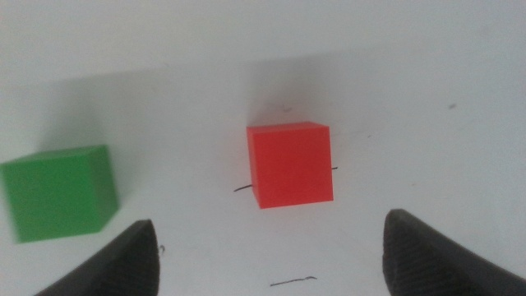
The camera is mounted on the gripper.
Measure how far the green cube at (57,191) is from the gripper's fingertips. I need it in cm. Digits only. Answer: 15.9
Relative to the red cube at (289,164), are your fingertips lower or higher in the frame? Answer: lower
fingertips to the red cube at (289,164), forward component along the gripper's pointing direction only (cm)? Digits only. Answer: 8.9
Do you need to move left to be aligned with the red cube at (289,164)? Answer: no
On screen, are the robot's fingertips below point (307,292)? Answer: no
